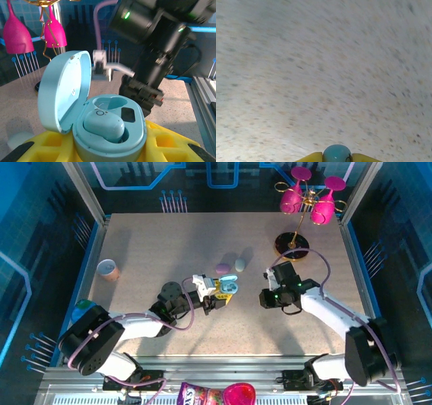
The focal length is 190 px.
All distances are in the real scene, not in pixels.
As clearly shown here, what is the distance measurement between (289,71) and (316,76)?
0.027 metres

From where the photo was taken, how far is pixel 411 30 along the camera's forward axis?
142mm

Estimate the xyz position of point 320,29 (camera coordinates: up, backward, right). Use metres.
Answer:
(0.045, -0.168, -0.003)

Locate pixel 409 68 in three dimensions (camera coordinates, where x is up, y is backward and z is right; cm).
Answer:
(1.0, -14.2, 6.7)

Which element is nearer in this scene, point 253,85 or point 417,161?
point 417,161

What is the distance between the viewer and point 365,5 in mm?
155

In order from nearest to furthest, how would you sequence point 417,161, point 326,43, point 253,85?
point 417,161 → point 326,43 → point 253,85

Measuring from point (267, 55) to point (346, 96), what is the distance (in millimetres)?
88

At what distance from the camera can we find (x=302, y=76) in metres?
0.173

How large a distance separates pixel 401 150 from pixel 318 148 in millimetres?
72

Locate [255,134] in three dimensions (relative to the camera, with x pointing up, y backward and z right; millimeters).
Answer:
(-55, -189, -70)

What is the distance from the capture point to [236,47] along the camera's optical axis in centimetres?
20.0

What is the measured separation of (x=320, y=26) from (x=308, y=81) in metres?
0.051

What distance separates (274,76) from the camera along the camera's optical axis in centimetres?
18.3

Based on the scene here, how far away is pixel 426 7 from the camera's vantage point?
0.139 metres

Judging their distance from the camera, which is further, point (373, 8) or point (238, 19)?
point (238, 19)

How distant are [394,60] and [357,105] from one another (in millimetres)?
47

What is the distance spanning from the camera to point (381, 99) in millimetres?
148

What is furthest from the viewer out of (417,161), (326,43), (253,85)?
(253,85)

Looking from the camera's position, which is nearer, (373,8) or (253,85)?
(373,8)

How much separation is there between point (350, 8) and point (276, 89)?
0.100 meters

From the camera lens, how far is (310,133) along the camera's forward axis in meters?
0.169

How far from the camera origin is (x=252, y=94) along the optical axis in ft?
0.628
